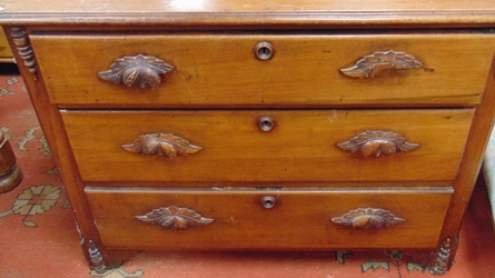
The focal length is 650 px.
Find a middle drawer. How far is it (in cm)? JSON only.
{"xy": [268, 146], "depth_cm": 138.0}
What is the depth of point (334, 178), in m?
1.431
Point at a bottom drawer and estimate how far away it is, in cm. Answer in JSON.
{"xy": [269, 218], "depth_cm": 149.8}
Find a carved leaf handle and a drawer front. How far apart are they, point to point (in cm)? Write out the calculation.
Carved leaf handle: pixel (161, 145), depth ≈ 135.3 cm
Drawer front: pixel (268, 72), depth ≈ 126.8 cm
Difference in the image plane ≈ 26.9 cm
Depth difference = 135.3 - 126.8 = 8.5 cm
Distance = √(difference in the image plane² + depth difference²) = √(26.9² + 8.5²) = 28.2 cm
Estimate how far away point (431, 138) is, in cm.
136.1
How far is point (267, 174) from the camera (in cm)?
142.6
